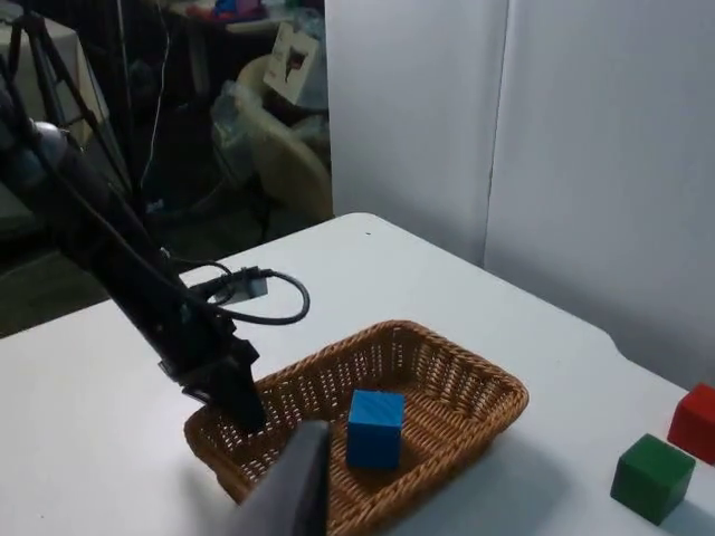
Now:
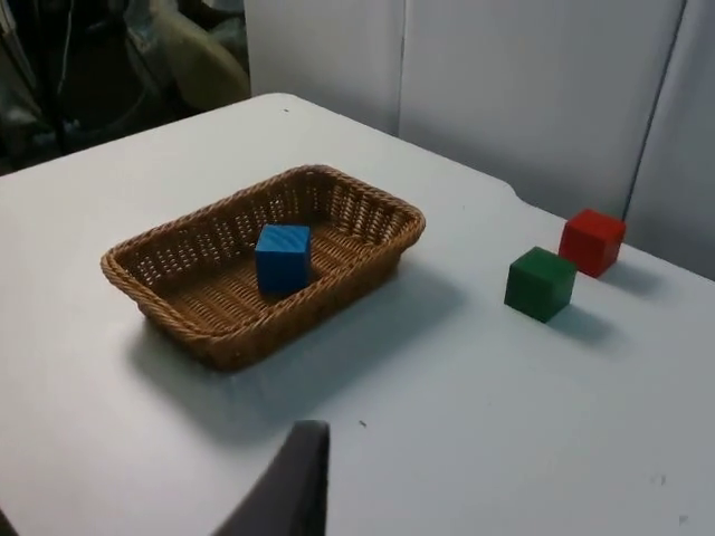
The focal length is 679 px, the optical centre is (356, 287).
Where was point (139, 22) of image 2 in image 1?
[225, 117]
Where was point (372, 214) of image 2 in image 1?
[464, 380]
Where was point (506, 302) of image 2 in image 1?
[613, 494]
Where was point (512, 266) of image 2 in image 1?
[622, 459]
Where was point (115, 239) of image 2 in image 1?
hidden
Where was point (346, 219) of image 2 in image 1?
[434, 381]
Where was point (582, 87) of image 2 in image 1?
[692, 244]
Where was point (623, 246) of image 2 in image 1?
out of view
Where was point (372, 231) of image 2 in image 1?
[463, 398]
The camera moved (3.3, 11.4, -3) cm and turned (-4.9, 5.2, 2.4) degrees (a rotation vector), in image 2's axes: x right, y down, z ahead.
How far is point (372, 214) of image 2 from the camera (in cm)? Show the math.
Same point in image 1: (464, 380)
Lens distortion: small
Without the rotation = (464, 380) rotated by (4.9, -5.2, -2.4) degrees = (403, 317)
Shift in y = 317 − 214 = 103 px
Pixels from centre = 317 − 287 = 30 px
Depth = (focal length × move down − pixels from centre × move ahead) ÷ shift = (679 × 11.4 − 30 × (-3)) ÷ 103 = (7740.6 − (-90)) ÷ 103 = 7830.6 ÷ 103 = 76.0 cm
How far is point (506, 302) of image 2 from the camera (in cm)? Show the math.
Same point in image 1: (613, 494)
Lens distortion: small
Without the rotation = (613, 494) rotated by (4.9, -5.2, -2.4) degrees = (547, 418)
Shift in y = 418 − 302 = 116 px
Pixels from centre = 418 − 287 = 131 px
Depth = (focal length × move down − pixels from centre × move ahead) ÷ shift = (679 × 11.4 − 131 × (-3)) ÷ 116 = (7740.6 − (-393)) ÷ 116 = 8133.6 ÷ 116 = 70.1 cm
